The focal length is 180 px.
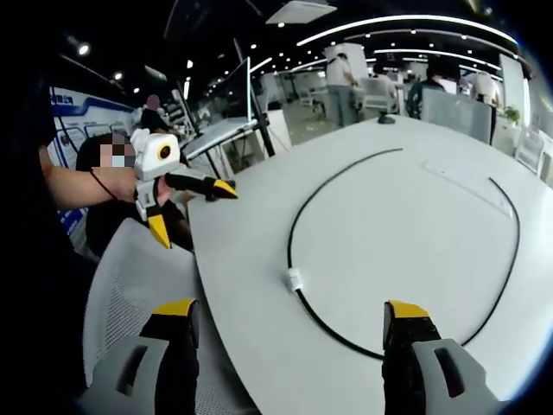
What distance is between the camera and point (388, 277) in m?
0.21

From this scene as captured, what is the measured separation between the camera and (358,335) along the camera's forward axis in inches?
6.54

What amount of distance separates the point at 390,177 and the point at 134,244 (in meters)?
0.55

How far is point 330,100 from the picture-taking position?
277.6 cm

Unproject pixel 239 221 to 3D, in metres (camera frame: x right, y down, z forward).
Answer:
(-0.098, 0.014, 0.391)

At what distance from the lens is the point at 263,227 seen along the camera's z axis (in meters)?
0.36

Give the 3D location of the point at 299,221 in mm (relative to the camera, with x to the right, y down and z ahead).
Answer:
(28, 12, 344)

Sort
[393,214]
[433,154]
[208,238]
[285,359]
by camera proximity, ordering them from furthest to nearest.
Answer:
[433,154] > [208,238] > [393,214] > [285,359]

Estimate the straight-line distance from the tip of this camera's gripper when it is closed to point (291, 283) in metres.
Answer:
0.11

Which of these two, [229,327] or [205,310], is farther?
[205,310]

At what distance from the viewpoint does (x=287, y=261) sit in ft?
0.92

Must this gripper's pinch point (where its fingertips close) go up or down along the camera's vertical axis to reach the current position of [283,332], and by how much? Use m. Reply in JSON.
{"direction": "down", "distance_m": 0.083}

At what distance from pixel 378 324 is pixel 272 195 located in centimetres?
35.3

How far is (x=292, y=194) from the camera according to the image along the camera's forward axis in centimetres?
42.3

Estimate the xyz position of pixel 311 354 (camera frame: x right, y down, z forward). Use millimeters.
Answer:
(31, 158, 164)

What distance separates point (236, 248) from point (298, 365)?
0.23 meters

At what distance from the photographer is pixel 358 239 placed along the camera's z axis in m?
0.28

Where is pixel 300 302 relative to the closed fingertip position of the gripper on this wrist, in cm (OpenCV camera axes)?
(1.7, 5.3, 9.7)

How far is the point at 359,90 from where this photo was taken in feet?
7.96

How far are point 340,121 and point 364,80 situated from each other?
968 millimetres

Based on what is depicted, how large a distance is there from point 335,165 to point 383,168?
133 mm

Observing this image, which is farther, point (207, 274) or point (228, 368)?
point (207, 274)

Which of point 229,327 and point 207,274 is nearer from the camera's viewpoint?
point 229,327

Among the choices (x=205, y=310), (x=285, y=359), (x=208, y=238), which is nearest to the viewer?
(x=285, y=359)

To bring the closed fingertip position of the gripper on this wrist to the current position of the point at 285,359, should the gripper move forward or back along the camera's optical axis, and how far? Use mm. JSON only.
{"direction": "forward", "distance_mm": 39}

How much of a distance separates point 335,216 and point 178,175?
0.29 meters

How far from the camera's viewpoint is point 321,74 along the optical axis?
382.9 cm
